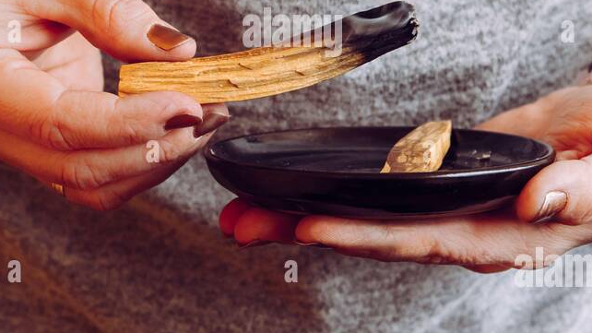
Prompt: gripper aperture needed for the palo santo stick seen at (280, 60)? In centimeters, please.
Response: 1.7 centimeters

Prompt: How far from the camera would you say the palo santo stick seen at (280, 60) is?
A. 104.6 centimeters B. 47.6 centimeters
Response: B

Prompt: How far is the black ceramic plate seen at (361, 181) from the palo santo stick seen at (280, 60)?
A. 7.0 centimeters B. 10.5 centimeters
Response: A

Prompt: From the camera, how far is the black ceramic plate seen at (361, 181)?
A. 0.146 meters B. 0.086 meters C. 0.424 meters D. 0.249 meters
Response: C

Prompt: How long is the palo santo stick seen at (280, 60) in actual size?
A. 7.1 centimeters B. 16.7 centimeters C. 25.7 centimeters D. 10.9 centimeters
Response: D

